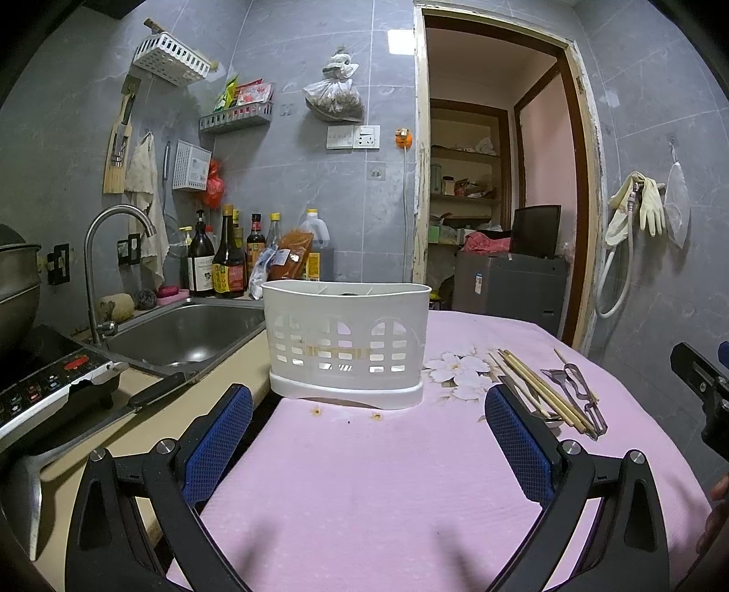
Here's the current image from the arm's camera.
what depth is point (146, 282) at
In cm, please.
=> approx. 60.6 centimetres
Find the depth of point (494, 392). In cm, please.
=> approx. 10.1 centimetres
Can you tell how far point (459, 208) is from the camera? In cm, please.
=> approx. 201.1 centimetres
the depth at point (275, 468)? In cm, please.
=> approx. 19.4 centimetres
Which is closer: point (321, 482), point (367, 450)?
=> point (321, 482)
